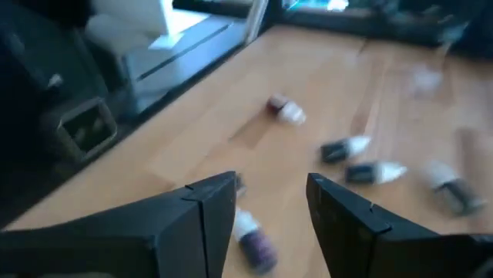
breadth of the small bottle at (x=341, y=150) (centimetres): 1.8
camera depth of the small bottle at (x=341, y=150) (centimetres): 22.8
